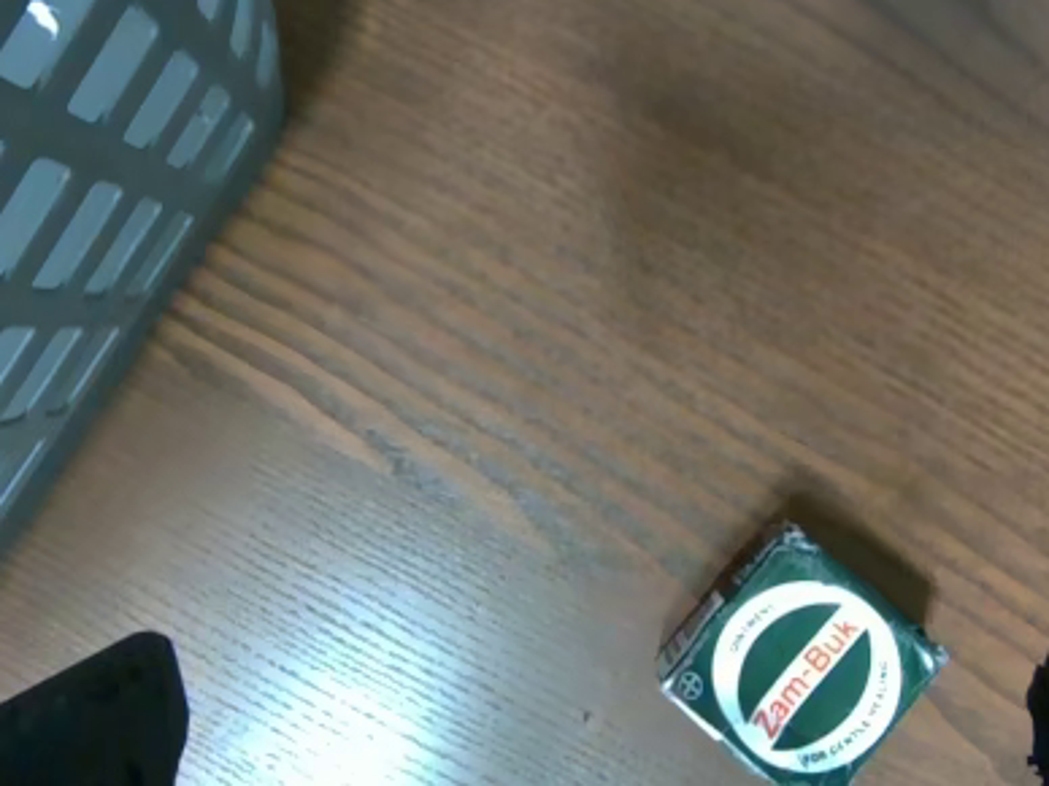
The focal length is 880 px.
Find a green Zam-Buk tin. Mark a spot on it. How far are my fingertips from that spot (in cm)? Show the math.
Where the fingertips would meet: at (592, 688), depth ≈ 9.5 cm
Green Zam-Buk tin: at (796, 660), depth ≈ 26.1 cm
Forward = object depth - fingertip depth = 26.1 - 9.5 = 16.6 cm
Right of the fingertips ≈ 5.9 cm
Down from the fingertips ≈ 5.0 cm
Total distance = √(forward² + right² + down²) = √(16.6² + 5.9² + 5.0²) = 18.3 cm
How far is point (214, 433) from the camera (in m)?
0.284
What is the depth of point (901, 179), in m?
0.291
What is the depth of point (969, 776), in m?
0.287
